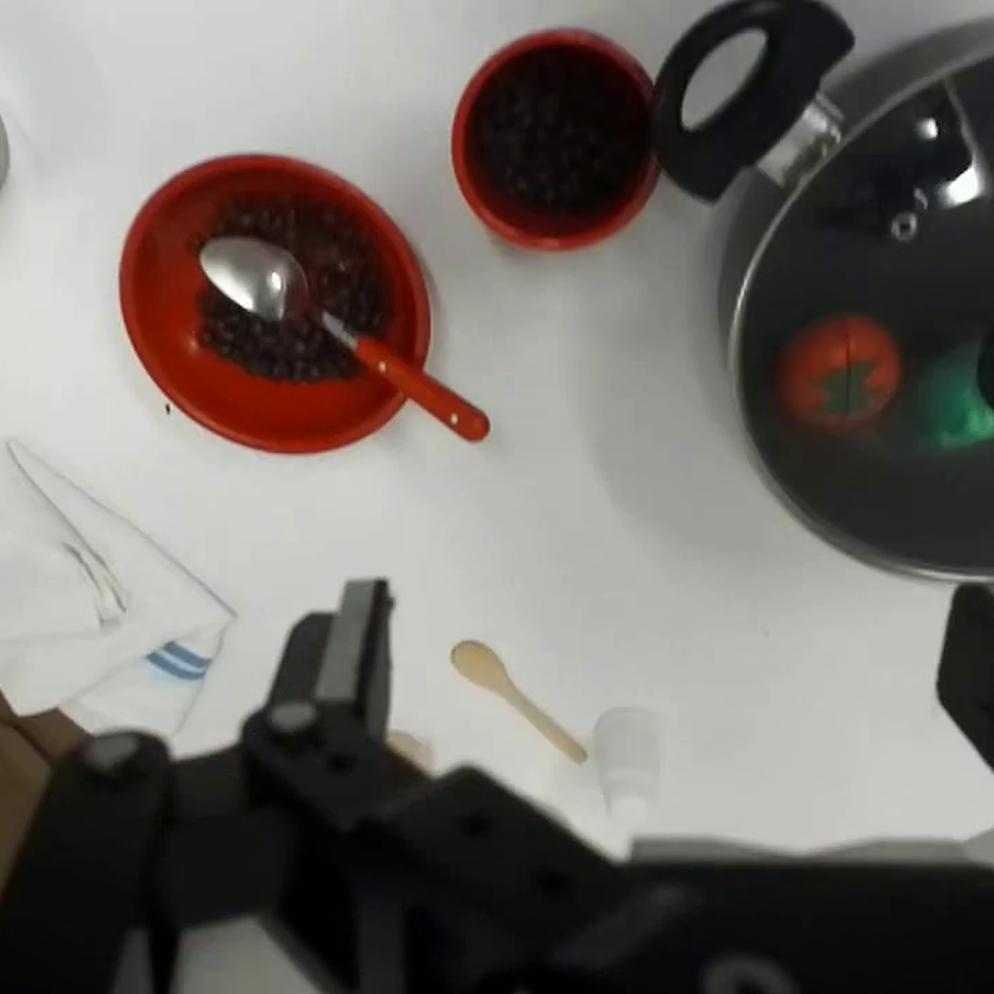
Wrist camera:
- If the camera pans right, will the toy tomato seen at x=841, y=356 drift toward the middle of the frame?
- yes
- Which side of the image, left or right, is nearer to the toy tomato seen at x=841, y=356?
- right
